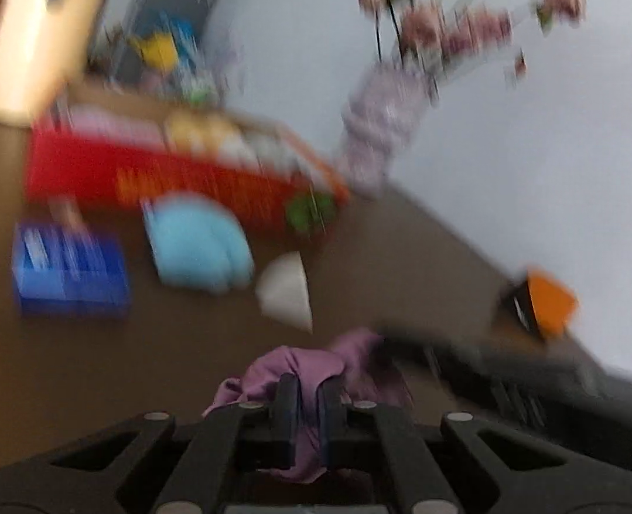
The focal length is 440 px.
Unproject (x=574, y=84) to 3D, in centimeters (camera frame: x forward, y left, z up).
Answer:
(64.7, -46.5, 31.7)

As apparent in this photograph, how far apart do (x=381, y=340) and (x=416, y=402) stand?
0.15 meters

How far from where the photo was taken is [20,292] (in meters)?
0.21

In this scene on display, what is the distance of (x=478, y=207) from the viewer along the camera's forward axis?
0.82 m

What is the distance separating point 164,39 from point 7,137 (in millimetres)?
2395

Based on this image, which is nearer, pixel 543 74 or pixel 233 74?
pixel 543 74

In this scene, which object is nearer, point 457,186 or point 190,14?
point 457,186

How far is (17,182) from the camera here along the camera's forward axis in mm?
333

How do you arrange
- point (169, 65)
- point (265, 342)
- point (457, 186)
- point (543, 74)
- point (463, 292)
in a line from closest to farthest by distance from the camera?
point (265, 342), point (463, 292), point (543, 74), point (457, 186), point (169, 65)

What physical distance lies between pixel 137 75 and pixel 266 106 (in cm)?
157.0

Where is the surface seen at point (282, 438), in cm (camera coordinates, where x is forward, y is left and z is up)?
(9.0, 0.7, -4.0)

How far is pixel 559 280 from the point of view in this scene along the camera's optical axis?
65.7cm

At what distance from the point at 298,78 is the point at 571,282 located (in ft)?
4.05

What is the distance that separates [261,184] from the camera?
40.7 centimetres

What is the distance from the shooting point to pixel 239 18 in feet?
7.15

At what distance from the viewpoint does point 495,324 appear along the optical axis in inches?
20.03

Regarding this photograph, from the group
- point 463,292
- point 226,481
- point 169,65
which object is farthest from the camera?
point 169,65

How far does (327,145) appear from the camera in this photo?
131.1 cm

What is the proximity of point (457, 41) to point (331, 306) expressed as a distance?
19.60 inches

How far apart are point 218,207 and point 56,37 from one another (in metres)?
0.32

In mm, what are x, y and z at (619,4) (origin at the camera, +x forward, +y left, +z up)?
(550, -550, 465)

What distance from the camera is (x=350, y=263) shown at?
0.48 meters

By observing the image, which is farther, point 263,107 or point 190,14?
point 190,14
